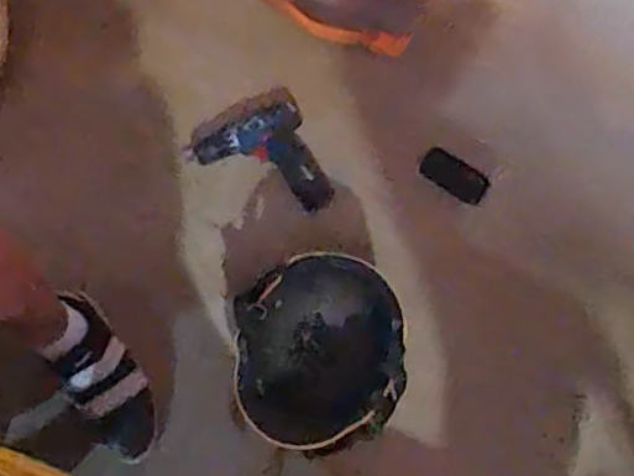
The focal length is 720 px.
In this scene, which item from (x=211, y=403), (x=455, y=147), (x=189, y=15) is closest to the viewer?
(x=211, y=403)

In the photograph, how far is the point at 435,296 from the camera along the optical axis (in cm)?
118.6

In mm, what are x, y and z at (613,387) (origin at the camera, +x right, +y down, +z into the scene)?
(445, 225, 1104)

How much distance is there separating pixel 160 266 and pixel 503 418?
57.6 cm

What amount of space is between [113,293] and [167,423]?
212mm

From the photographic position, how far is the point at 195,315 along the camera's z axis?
109.9 centimetres

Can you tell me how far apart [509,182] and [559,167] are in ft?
0.270

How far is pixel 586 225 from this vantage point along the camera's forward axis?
1177 mm

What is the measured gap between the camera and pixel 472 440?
1.107m

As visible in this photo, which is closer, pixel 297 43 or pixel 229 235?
pixel 229 235

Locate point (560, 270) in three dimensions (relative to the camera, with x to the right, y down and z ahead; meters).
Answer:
(0.387, 0.051, 1.166)

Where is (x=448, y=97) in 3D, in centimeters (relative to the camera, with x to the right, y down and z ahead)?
(21.8, -23.4, 120.9)

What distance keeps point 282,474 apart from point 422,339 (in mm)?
306

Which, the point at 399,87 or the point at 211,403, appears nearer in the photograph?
the point at 211,403

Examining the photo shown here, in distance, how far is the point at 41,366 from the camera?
98.1 cm

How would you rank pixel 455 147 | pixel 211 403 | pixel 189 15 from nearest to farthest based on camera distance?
pixel 211 403 → pixel 455 147 → pixel 189 15

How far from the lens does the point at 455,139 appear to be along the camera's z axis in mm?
1208

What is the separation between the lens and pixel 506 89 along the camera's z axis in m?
1.199

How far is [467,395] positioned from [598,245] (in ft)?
1.043

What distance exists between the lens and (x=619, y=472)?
1.053 meters

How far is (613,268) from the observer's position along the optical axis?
1.157 metres

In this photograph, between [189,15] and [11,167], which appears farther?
[189,15]

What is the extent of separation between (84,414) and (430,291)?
56.5 centimetres
